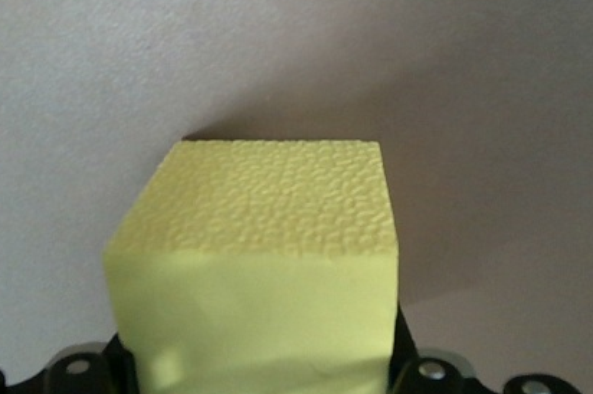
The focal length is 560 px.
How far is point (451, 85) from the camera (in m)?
0.157
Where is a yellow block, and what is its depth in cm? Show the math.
Location: (252, 259)
Opposite edges: (111, 301), (396, 301)
Size in pixels = 396 - 111 = 285 px
Physical size ≈ 5.9 cm
Depth = focal length × physical size / size in pixels = 560 × 5.9 / 285 = 11.6 cm
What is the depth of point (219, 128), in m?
0.166
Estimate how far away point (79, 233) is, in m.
0.181
